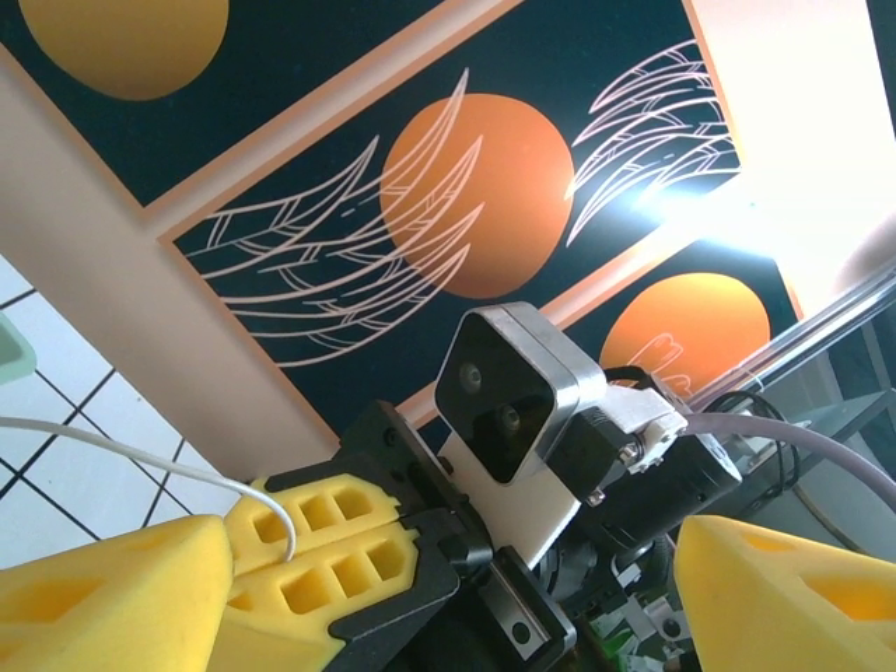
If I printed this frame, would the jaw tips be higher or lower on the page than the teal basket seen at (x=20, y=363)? The jaw tips are lower in the frame.
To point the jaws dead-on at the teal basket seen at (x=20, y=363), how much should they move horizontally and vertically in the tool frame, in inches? The sideways and vertical offset from the gripper's axis to the teal basket seen at (x=20, y=363) is 9.8 inches left and 3.2 inches down.
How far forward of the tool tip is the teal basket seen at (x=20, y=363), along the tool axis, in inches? 8.2 inches forward.
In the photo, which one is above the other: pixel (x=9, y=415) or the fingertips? In the photo, pixel (x=9, y=415) is above the fingertips.
